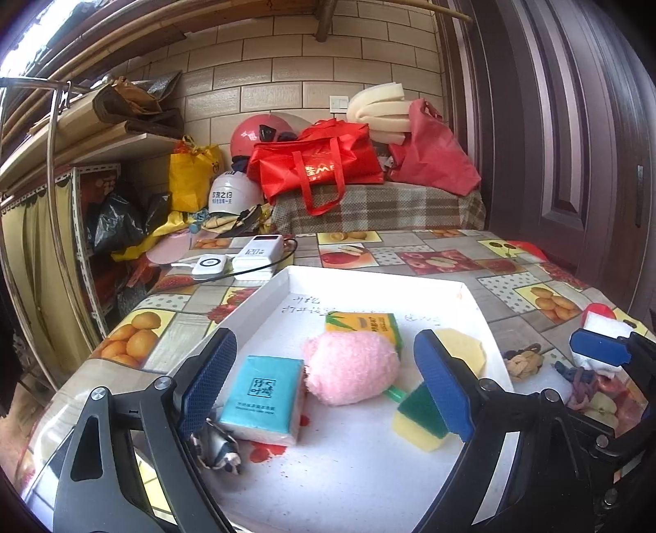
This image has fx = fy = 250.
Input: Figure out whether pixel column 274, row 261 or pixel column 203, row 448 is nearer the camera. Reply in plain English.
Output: Comparing pixel column 203, row 448 with pixel column 274, row 261, the nearer to the camera is pixel column 203, row 448.
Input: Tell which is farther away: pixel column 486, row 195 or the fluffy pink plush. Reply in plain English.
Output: For pixel column 486, row 195 versus the fluffy pink plush, the deeper object is pixel column 486, row 195.
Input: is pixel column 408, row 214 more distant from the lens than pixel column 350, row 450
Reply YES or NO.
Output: YES
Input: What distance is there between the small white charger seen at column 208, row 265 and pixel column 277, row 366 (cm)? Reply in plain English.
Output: The distance separating the small white charger seen at column 208, row 265 and pixel column 277, row 366 is roughly 31.6 cm.
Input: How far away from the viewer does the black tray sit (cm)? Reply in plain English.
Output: I'd need a view that shows the black tray, and this one doesn't.
